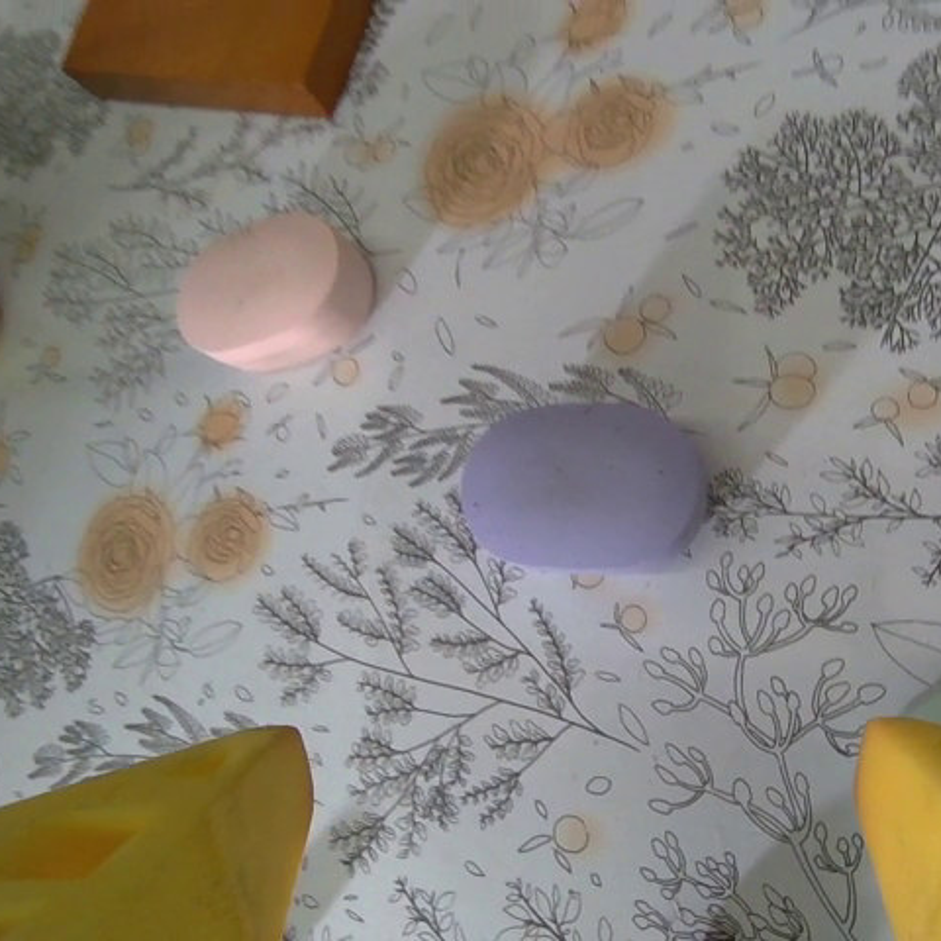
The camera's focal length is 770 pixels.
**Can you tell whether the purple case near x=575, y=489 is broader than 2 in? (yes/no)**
no

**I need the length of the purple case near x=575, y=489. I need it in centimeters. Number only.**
6.0

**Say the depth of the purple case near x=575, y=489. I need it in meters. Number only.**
0.178

